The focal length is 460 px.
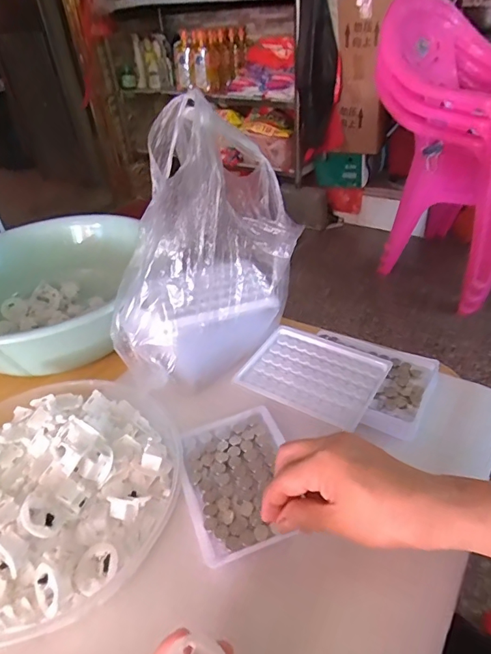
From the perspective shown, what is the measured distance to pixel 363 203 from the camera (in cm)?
233.4

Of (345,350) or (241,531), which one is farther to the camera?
(345,350)

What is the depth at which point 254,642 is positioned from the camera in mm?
301

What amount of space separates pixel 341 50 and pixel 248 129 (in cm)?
55.0

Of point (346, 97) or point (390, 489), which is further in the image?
point (346, 97)

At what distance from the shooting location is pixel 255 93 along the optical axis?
2315 mm

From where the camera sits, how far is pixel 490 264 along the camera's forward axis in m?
1.675

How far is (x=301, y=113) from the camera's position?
7.088ft

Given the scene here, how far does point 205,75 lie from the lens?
8.084ft

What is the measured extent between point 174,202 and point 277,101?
2.108 meters

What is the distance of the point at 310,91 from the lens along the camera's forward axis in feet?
6.832

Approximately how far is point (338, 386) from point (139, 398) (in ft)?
0.626

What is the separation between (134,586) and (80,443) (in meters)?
0.120

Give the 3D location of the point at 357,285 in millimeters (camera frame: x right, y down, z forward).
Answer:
(478, -177, 1956)

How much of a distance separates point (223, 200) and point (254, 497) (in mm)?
250

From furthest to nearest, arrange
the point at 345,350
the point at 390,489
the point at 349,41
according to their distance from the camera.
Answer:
the point at 349,41 → the point at 345,350 → the point at 390,489

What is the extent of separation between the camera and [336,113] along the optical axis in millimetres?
2178

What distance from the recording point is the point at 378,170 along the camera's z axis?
2.452 metres

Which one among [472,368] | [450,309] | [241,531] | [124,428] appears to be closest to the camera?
[241,531]

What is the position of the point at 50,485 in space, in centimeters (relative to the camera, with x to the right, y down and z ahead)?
(-15.7, 12.7, 36.7)

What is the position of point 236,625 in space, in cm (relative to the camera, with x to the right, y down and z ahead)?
(-0.6, 20.3, 31.1)

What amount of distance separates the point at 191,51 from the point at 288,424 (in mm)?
2573

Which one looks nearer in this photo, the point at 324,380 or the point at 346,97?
the point at 324,380
